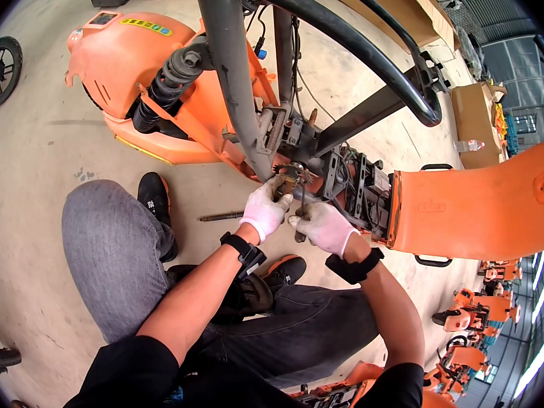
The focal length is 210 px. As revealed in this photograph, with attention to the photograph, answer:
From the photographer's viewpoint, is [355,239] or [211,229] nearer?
[355,239]

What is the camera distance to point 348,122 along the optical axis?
1.140 ft

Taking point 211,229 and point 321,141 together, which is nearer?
point 321,141

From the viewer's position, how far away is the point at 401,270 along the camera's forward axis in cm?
94.5

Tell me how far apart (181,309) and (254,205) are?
0.676 feet

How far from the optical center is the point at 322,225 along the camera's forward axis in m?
0.31

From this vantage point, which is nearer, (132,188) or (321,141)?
(321,141)

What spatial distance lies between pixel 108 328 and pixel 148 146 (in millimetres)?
310

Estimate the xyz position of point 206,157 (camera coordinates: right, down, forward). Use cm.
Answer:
(-11.9, -8.5, 36.6)

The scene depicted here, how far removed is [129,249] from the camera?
6.80 inches

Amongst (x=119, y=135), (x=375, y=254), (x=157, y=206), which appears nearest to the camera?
(x=375, y=254)

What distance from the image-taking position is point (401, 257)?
0.94 meters

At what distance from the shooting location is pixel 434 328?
1300mm

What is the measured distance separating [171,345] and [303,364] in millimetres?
234

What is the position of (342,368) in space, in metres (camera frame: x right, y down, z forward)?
(0.400, 0.914, 0.870)

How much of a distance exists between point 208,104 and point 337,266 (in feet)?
1.11

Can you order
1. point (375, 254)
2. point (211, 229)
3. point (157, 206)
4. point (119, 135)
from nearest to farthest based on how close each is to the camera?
point (375, 254), point (119, 135), point (157, 206), point (211, 229)

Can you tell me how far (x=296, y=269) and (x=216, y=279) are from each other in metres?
0.42

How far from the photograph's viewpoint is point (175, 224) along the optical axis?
57.7cm

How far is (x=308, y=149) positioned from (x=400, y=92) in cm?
30.2

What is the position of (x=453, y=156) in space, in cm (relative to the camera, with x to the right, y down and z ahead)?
(143.3, -38.0, 118.0)

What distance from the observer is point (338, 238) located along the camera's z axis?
295 mm

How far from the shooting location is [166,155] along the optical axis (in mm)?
349
